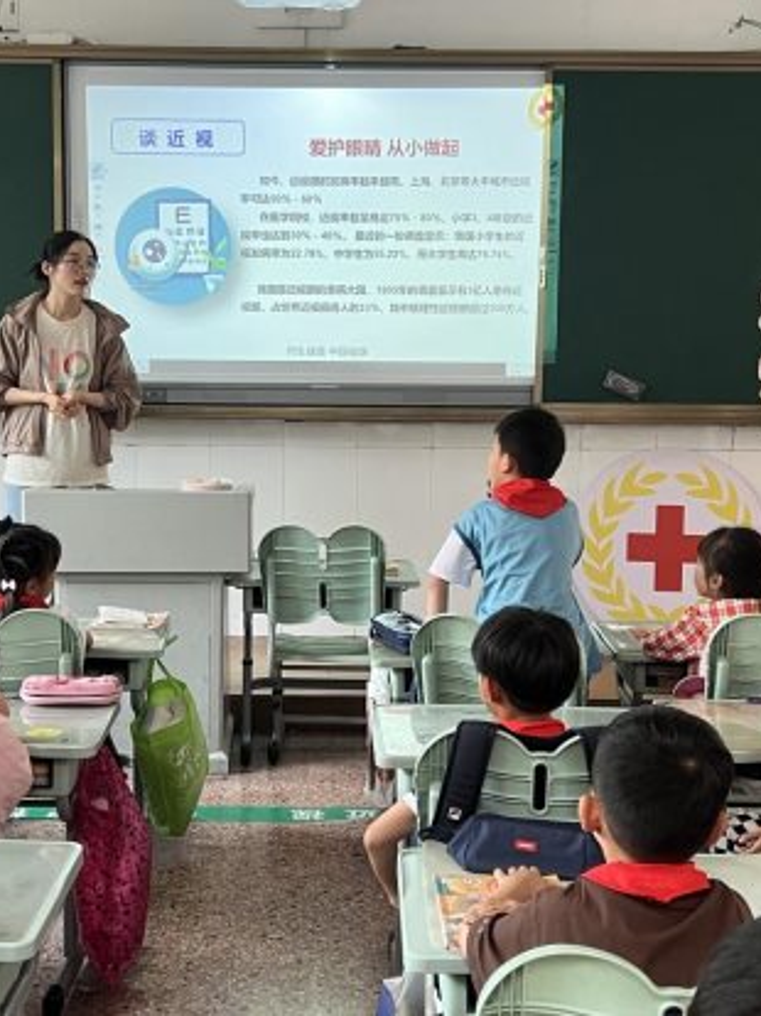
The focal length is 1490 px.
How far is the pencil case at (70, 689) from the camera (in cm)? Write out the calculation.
Edges: (19, 690), (122, 690)
True size ≈ 22.4 cm
Size in the image = 122 - 19 = 103 px
Depth = focal length * true size / size in the image = 1490 * 22.4 / 103 = 324.0 cm
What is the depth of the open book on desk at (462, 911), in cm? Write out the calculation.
Edges: (460, 873), (460, 952)
True size ≈ 11.2 cm
Size in the image = 952 - 873 = 79 px
Depth = focal length * true size / size in the image = 1490 * 11.2 / 79 = 211.2 cm
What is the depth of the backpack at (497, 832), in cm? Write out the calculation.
Edges: (424, 835), (593, 836)
True size ≈ 25.2 cm
Size in the image = sqrt((593 - 424)^2 + (836 - 835)^2) = 169 px
Depth = focal length * true size / size in the image = 1490 * 25.2 / 169 = 222.2 cm
